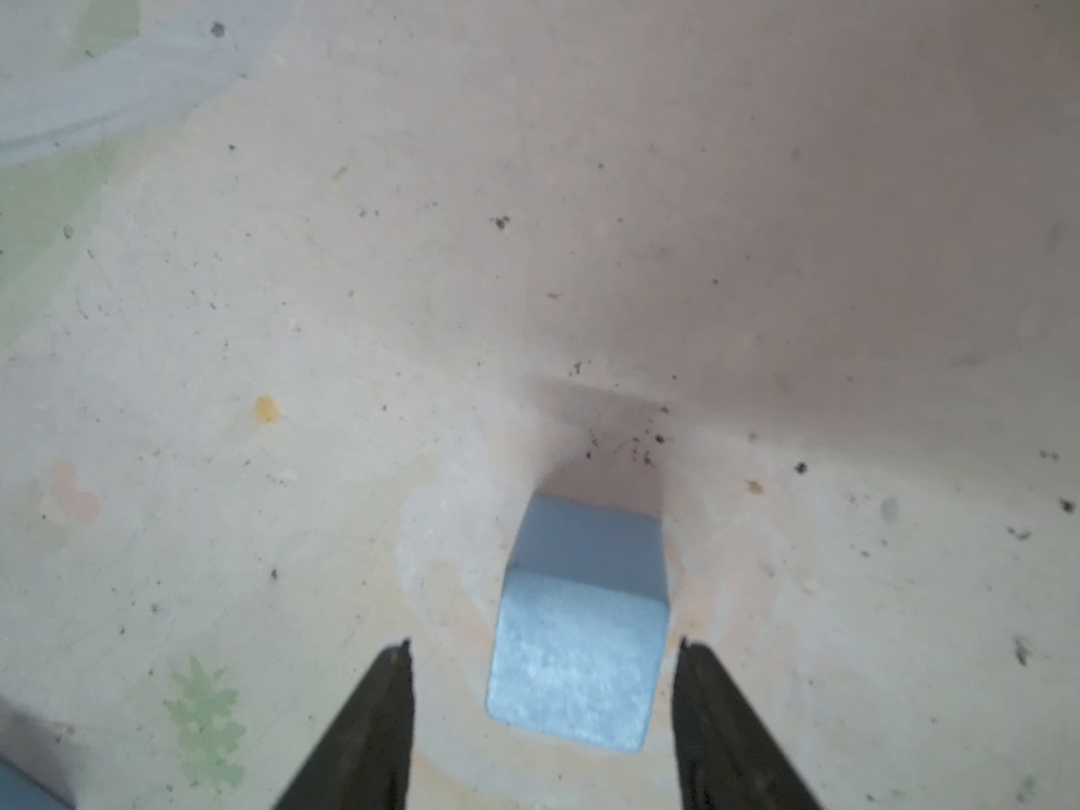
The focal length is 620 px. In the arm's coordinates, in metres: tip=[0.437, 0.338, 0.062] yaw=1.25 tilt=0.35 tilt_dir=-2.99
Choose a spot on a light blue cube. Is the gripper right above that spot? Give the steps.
Light blue cube: at (582, 600)
Going straight down, the gripper lands at: (552, 616)
Gap right in the picture ≈ 0.005 m
Gap up in the picture ≈ 0.003 m
Picture right, in the arm's axes = (cos(yaw), sin(yaw)) = (cos(1.25), sin(1.25)) = (0.315, 0.949)
Picture up, in the arm's axes = (-sin(yaw), cos(yaw)) = (-0.949, 0.315)
Move = gap right * picture right + gap up * picture up = 0.005 * (0.315, 0.949) + 0.003 * (-0.949, 0.315) = (-0.001, 0.006) m
New position = tip + move = (0.437, 0.338) + (-0.001, 0.006) = (0.436, 0.344) m
Distance to move = sqrt((-0.001)^2 + 0.006^2) = 0.006 m
Lined up (within 0.02 m)? 0.006 < 0.02, so yes
